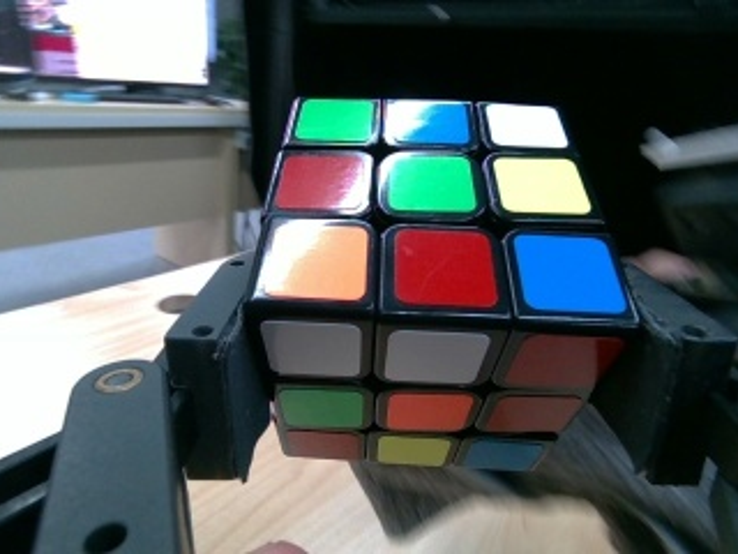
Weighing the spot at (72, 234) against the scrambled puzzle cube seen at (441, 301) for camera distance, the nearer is the scrambled puzzle cube seen at (441, 301).
